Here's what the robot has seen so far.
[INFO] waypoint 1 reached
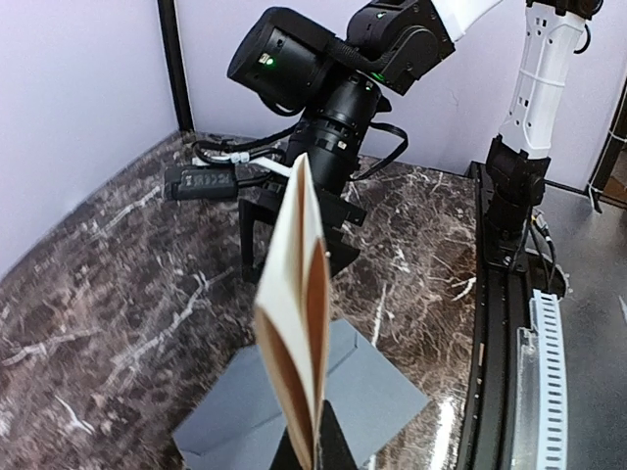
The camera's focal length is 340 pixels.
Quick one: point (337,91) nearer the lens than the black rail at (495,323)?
yep
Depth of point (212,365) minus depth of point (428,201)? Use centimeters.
about -20.7 cm
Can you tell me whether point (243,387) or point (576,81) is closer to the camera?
point (243,387)
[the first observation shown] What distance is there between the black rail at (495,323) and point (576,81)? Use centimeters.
about 49.9 cm
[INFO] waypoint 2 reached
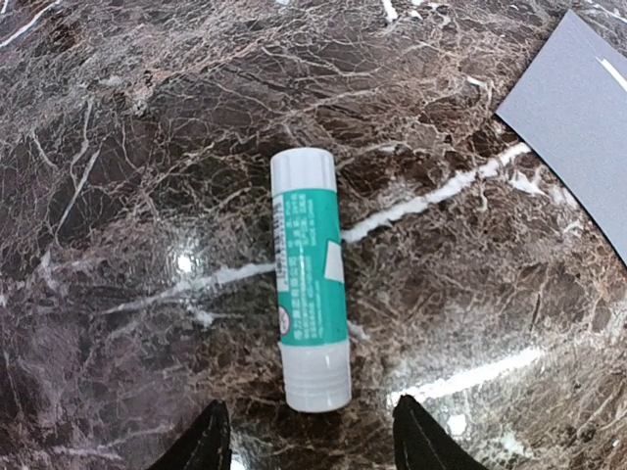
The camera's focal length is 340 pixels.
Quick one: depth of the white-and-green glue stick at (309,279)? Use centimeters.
about 10.6 cm
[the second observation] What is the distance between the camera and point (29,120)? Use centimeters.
about 14.2 cm
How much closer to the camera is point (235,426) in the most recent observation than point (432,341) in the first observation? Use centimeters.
22.1 cm
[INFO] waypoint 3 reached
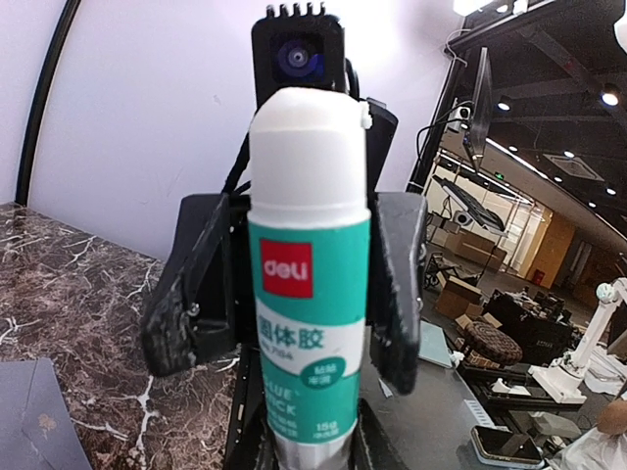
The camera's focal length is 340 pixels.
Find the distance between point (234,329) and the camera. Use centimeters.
about 14.0 cm
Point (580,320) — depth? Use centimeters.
about 360.5 cm
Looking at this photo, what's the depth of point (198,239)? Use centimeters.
about 10.2 cm
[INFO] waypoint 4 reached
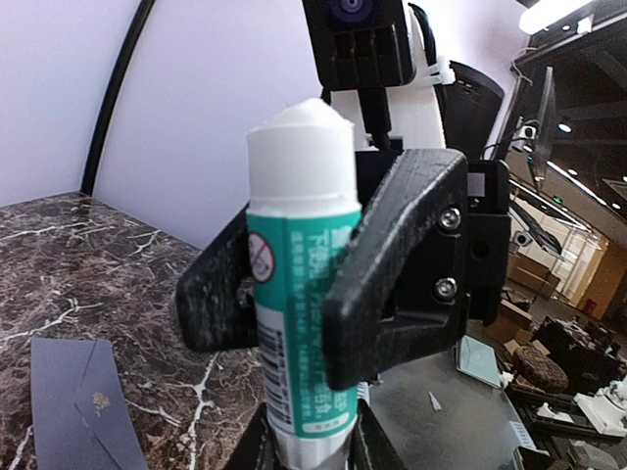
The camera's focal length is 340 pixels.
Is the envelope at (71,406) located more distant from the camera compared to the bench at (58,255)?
nope
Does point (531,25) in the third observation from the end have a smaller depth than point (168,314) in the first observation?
yep
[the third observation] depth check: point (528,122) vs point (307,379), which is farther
point (528,122)
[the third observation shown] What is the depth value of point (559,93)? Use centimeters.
about 273.8 cm
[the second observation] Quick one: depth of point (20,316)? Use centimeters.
about 12.7 cm
